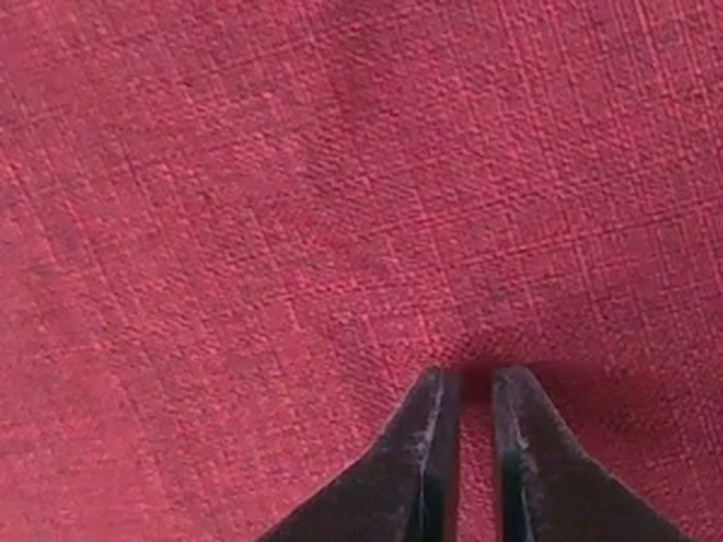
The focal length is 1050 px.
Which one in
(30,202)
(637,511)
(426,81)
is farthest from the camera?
(30,202)

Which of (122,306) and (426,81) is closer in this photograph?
(426,81)

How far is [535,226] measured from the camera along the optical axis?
0.14 m

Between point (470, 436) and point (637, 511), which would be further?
point (470, 436)

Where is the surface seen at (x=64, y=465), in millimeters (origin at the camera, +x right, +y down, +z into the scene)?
(-48, 32, 177)

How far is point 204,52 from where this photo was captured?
15.0 centimetres

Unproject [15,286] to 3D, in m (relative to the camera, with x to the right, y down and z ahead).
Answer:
(-0.053, 0.002, 0.169)

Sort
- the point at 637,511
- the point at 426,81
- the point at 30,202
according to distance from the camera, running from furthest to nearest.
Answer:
the point at 30,202 > the point at 426,81 > the point at 637,511

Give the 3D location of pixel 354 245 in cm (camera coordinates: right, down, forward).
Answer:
(-0.1, -0.4, 15.1)

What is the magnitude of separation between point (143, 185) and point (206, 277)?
1.6cm

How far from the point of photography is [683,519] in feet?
0.49

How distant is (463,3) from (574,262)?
38mm

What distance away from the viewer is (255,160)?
15.2cm

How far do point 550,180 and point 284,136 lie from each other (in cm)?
3.8

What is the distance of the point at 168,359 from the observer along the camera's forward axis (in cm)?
16.6

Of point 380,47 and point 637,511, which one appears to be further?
point 380,47

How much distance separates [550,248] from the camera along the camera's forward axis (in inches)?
5.64

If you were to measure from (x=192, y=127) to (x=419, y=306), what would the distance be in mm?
41

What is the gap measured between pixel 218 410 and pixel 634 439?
0.208 feet

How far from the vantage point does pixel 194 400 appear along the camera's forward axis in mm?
166

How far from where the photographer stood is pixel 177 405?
6.59 inches

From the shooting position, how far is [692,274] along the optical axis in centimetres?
13.9
